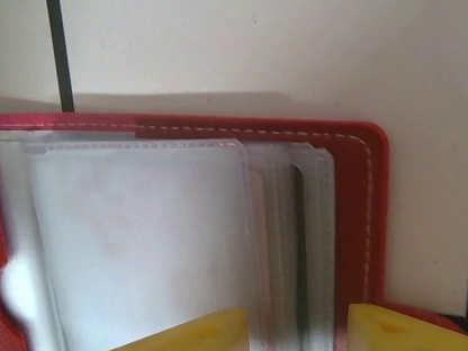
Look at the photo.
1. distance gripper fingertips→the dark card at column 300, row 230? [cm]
2.1 cm
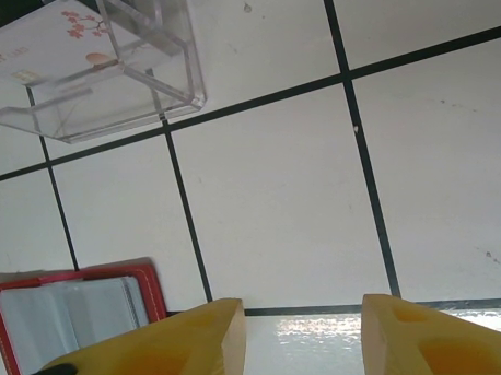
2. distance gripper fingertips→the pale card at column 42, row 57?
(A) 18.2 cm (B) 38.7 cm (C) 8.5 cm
(A)
